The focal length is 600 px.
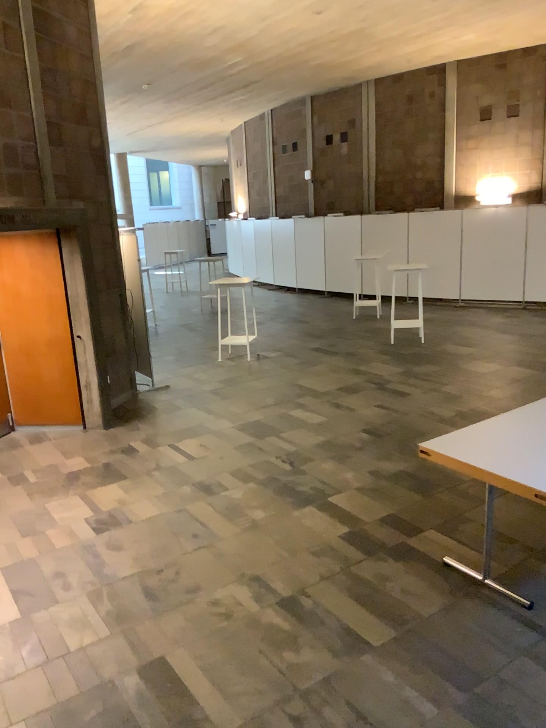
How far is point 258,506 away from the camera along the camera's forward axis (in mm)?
4406

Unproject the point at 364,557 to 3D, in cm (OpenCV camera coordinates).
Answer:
(56, 123, 369)

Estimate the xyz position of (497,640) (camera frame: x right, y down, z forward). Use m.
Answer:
(1.10, 1.39, 2.94)

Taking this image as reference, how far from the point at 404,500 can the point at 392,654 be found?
5.08 ft

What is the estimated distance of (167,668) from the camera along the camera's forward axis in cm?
288

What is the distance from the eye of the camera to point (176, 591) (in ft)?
11.3

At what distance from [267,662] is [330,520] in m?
1.37

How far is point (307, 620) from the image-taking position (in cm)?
316

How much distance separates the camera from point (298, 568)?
11.8ft

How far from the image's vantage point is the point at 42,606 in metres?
3.37

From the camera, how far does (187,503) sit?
4508 millimetres

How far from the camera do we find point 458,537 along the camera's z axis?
3826 mm

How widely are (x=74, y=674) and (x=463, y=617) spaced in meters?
1.96

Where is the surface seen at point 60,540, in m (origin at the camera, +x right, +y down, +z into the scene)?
(-1.43, 1.24, 4.06)

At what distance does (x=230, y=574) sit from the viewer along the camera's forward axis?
11.8 ft
